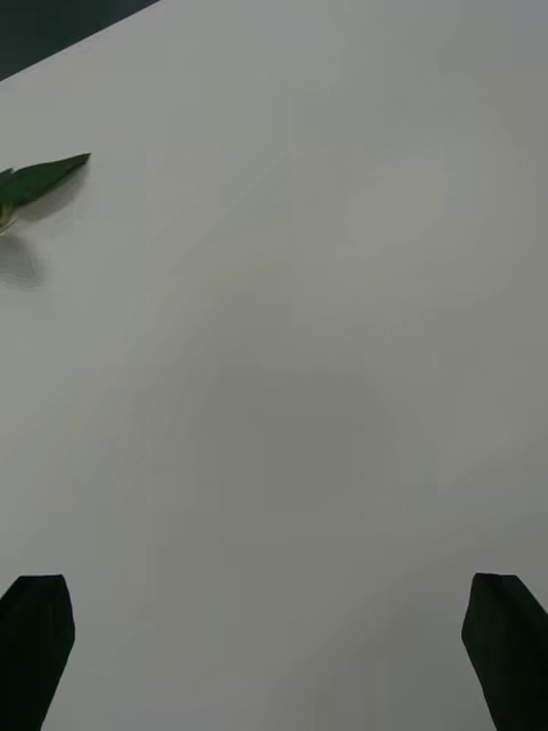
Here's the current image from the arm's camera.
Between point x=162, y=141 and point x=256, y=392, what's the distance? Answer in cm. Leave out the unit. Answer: 22.0
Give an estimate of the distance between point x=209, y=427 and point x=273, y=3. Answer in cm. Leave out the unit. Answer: 38.6
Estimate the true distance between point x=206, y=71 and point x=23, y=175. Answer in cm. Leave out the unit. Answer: 17.2
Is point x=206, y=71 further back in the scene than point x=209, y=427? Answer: Yes.
